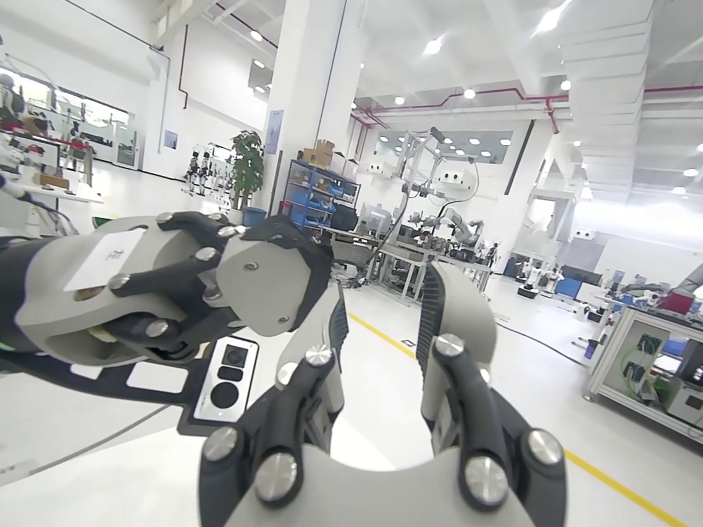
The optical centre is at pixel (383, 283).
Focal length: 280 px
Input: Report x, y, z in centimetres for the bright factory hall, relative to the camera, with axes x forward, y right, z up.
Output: (629.8, 282.6, 231.3)
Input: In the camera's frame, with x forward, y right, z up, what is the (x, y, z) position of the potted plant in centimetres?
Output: (504.0, -247.7, 243.0)
